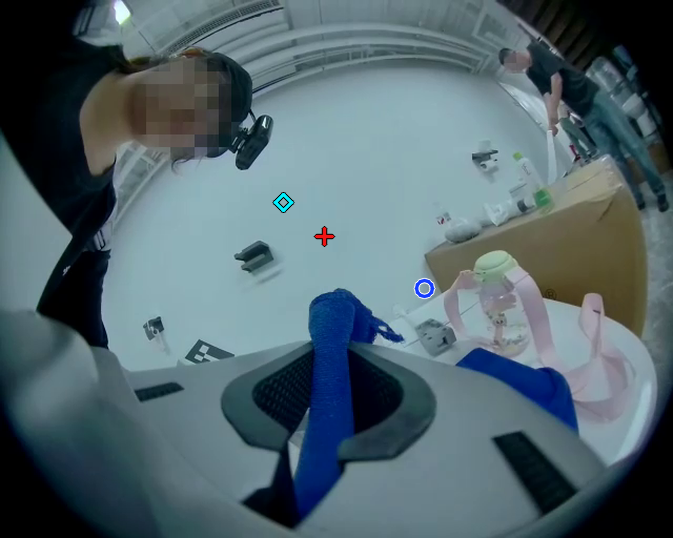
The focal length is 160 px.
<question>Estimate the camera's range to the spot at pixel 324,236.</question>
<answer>83.6 cm</answer>
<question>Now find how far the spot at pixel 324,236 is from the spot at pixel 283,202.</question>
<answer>33.2 cm</answer>
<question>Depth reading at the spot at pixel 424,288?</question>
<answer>78.5 cm</answer>
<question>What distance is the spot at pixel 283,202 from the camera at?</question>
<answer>87.3 cm</answer>
